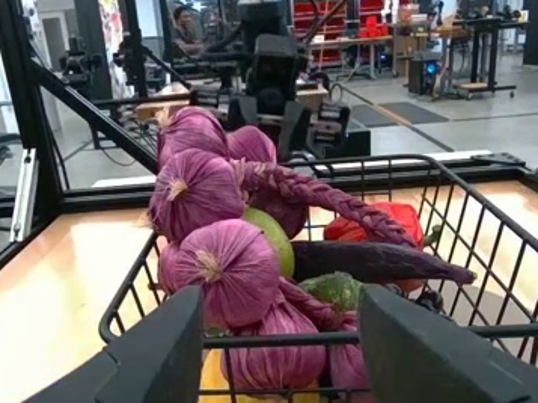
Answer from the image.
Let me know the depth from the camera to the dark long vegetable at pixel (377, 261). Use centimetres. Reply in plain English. Roughly 27.9 cm.
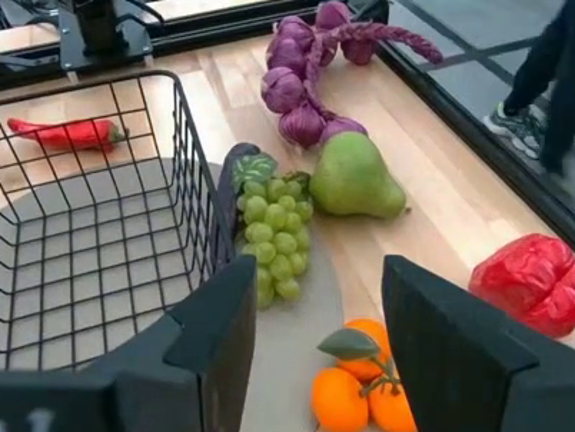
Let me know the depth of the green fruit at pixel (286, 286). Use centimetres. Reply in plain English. Roughly 37.5 cm.
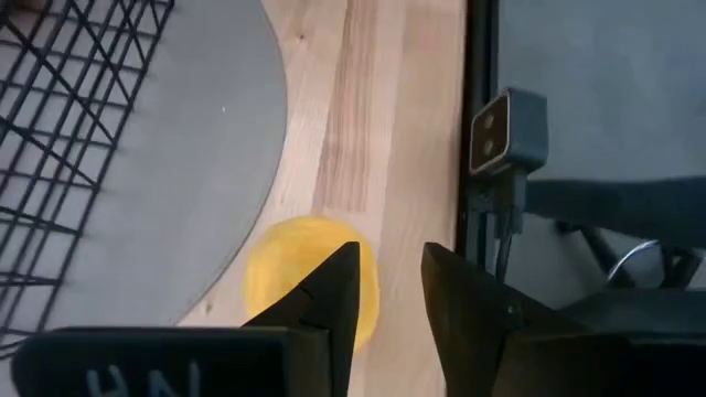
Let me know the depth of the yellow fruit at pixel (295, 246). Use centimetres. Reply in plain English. Roughly 17.7 cm.
